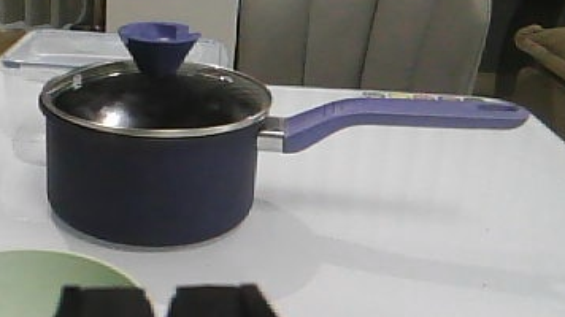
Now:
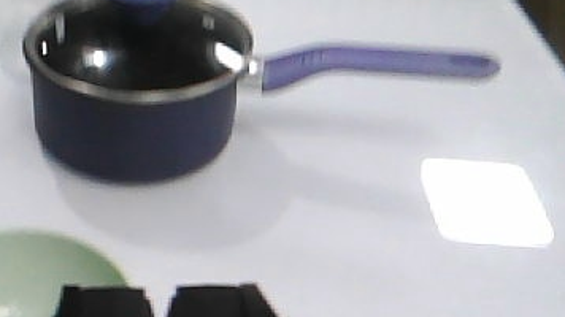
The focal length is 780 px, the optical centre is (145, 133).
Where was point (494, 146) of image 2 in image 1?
[532, 221]
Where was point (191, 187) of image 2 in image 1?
[211, 249]
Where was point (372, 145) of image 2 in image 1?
[402, 218]
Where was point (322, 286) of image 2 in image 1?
out of view
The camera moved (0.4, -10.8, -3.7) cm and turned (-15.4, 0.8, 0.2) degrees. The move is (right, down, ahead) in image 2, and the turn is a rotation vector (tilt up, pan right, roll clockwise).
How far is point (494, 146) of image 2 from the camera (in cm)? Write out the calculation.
In image 1: (532, 221)
Lens distortion: small
Corrected for the turn = (532, 221) rotated by (15.4, -0.8, -0.2) degrees = (521, 9)
Shift in y = 9 - 146 = -137 px
Pixels from centre = 9 - 133 = -124 px
Depth = (focal length * move down - pixels from centre * move ahead) / shift = (780 * (-10.8) - (-124) * (-3.7)) / (-137) = (-8424 - 458.8) / (-137) = -8882.8 / (-137) = 64.8 cm
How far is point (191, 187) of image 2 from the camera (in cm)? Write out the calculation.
In image 1: (211, 249)
Lens distortion: small
Corrected for the turn = (211, 249) rotated by (15.4, -0.8, -0.2) degrees = (200, 38)
Shift in y = 38 - 187 = -149 px
Pixels from centre = 38 - 133 = -95 px
Depth = (focal length * move down - pixels from centre * move ahead) / shift = (780 * (-10.8) - (-95) * (-3.7)) / (-149) = (-8424 - 351.5) / (-149) = -8775.5 / (-149) = 58.9 cm
